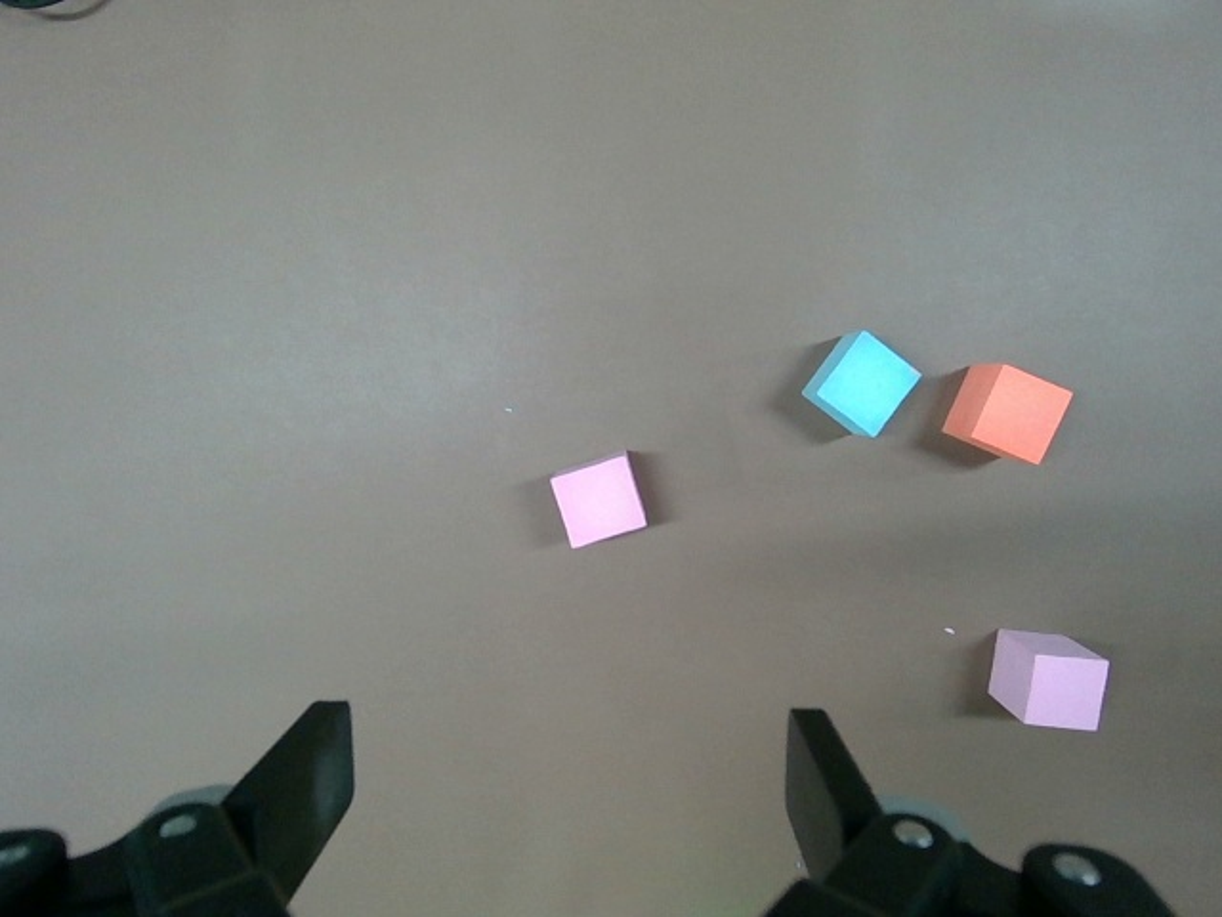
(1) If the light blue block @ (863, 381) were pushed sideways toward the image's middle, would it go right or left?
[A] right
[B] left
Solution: [B]
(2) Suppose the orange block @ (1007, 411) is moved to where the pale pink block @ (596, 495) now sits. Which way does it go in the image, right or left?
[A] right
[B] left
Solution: [B]
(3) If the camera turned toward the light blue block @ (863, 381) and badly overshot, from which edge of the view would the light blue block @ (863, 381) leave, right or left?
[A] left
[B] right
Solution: [A]
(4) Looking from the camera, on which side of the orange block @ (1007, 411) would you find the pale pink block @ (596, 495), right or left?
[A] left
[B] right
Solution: [A]
